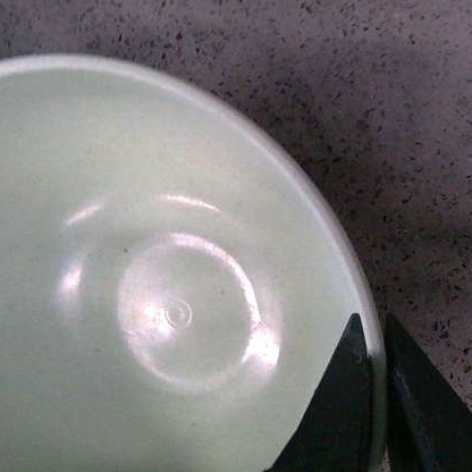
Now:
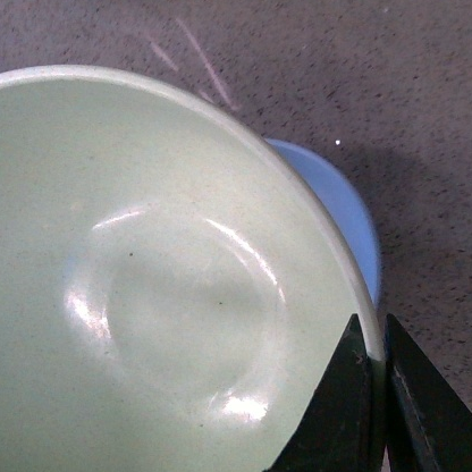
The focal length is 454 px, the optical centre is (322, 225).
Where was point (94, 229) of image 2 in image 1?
moved
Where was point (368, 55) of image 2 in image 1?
out of view
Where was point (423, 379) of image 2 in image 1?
on the gripper
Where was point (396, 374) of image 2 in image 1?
on the gripper
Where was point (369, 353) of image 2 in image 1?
on the gripper
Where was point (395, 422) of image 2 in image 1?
on the gripper
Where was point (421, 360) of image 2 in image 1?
on the gripper
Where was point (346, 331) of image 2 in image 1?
on the gripper
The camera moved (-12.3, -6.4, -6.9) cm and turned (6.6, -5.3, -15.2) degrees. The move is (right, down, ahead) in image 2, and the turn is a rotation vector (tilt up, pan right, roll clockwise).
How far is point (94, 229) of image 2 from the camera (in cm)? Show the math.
Same point in image 1: it moved, so can't triangulate
Estimated depth ~ 14.3 cm
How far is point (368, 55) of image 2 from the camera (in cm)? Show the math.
Same point in image 1: out of view, so can't triangulate
Estimated depth ~ 28.5 cm
